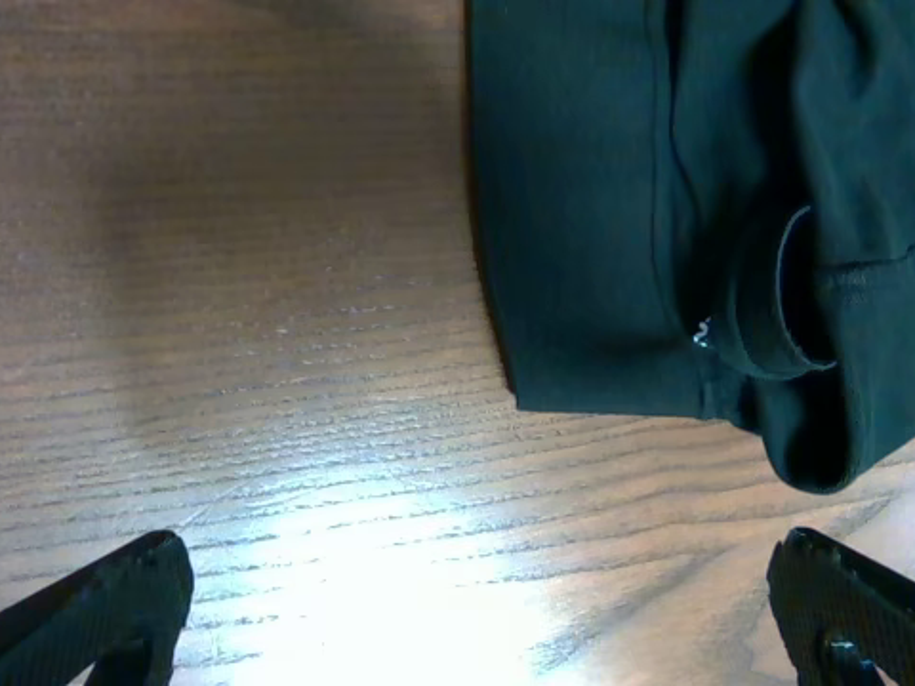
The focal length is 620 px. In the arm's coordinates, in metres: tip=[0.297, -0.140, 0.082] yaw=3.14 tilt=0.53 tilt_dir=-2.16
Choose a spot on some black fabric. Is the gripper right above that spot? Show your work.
Black fabric: pixel (780, 172)
Going straight down, the gripper lands at: (382, 451)
Gap right in the image ≈ 0.128 m
Gap up in the image ≈ 0.088 m
Image right, in the arm's axes = (cos(yaw), sin(yaw)) = (cos(3.14), sin(3.14)) = (-1.000, 0.002)
Image up, in the arm's axes = (-sin(yaw), cos(yaw)) = (-0.002, -1.000)
Move = gap right * image right + gap up * image up = 0.128 * (-1.000, 0.002) + 0.088 * (-0.002, -1.000) = (-0.128, -0.088) m
Target = tip + move = (0.297, -0.140) + (-0.128, -0.088) = (0.169, -0.228) m
Length of the move = sqrt((-0.128)^2 + (-0.088)^2) = 0.155 m
Lined up (within 0.02 m)? 0.155 >= 0.02, so no
